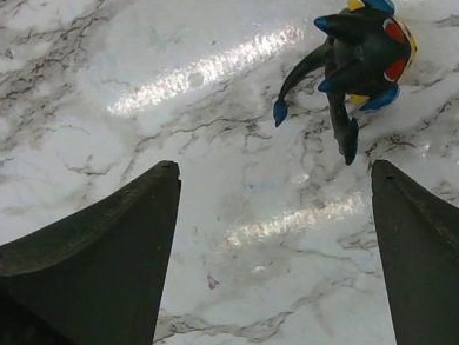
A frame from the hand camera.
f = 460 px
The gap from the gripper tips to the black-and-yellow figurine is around 5.7cm.
